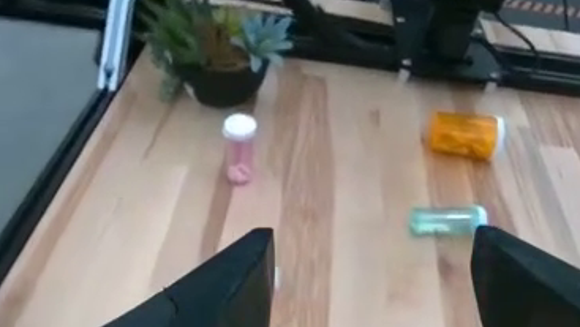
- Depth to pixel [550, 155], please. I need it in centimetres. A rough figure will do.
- 52 cm
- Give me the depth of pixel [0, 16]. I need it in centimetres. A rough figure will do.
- 63 cm
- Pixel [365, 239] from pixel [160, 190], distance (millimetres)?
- 180 mm
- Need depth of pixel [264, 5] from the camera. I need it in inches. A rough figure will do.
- 26 in
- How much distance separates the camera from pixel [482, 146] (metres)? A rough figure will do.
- 0.49 m
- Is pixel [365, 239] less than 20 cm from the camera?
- no
